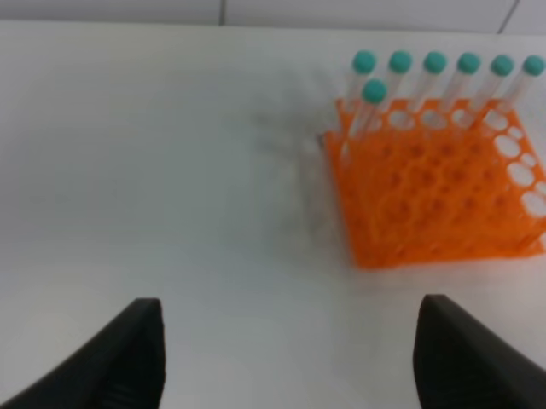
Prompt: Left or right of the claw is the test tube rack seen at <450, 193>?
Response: right

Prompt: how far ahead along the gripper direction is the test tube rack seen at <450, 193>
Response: roughly 0.378 meters

